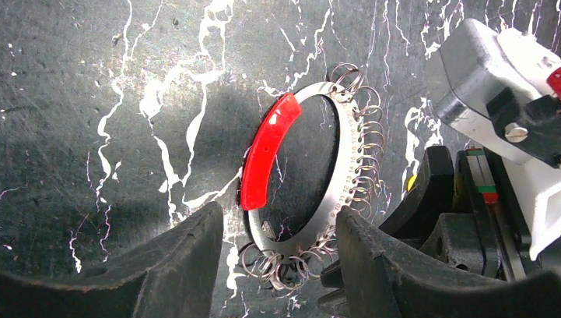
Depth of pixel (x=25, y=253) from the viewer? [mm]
163mm
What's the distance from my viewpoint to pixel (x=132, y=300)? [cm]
6.0cm
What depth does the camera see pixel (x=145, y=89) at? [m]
0.184m
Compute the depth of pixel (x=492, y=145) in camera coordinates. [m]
0.113m
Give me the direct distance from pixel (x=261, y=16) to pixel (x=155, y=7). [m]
0.065m
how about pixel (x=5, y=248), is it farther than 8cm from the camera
Yes
